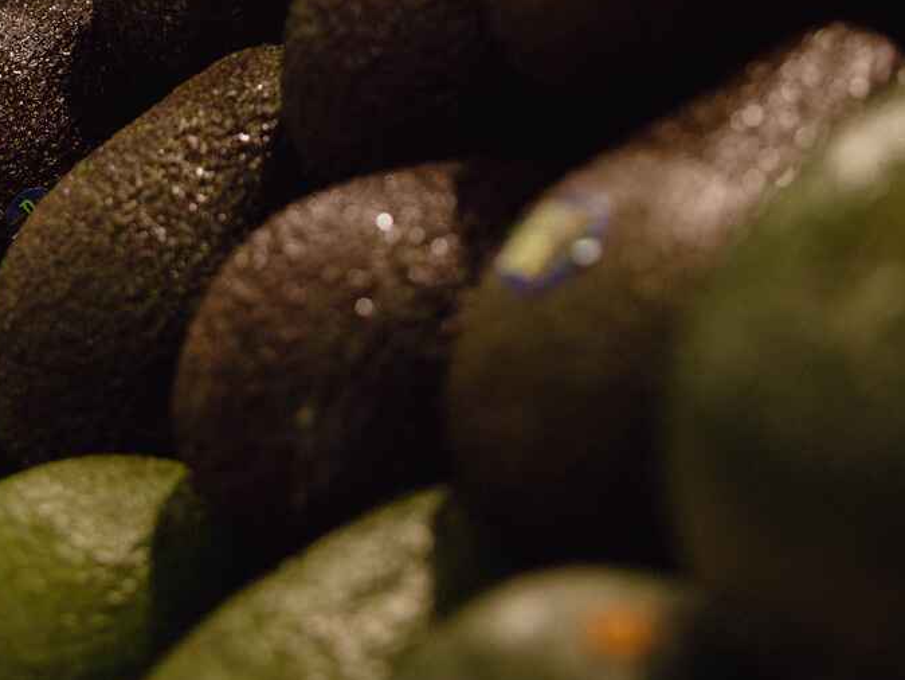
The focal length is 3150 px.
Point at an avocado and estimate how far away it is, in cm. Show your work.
Position in the image: (626, 300)
Edges: (486, 516), (829, 24)
Apparent size = sqrt((829 - 486)^2 + (516 - 24)^2) = 600 px
Physical size ≈ 9.0 cm
Distance from the camera = focal length * physical size / apparent size = 3150 * 9.0 / 600 = 47.2 cm
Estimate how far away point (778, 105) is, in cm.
48.8
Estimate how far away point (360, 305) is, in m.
0.511
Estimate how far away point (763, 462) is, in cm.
40.7
